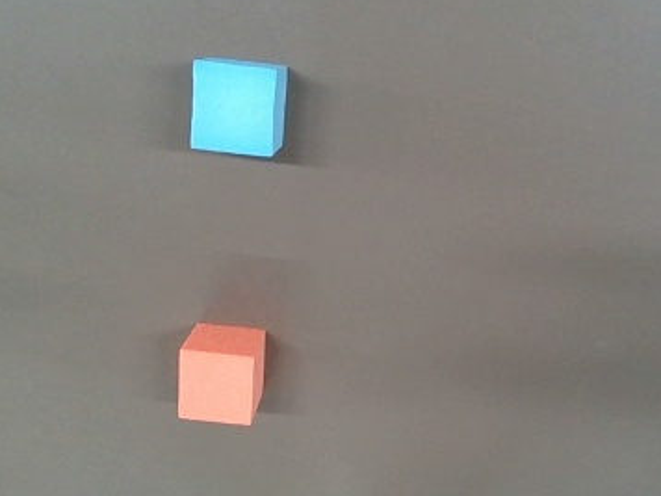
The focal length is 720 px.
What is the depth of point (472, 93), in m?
0.561
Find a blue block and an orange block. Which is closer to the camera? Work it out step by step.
Blue block: pixel (238, 106), depth: about 50.6 cm
Orange block: pixel (221, 374), depth: about 58.1 cm
Comparison: 50.6 < 58.1
Closer: blue block
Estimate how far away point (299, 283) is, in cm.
61.4
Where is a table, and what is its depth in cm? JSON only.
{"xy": [426, 253], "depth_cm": 60.4}
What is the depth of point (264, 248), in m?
0.604
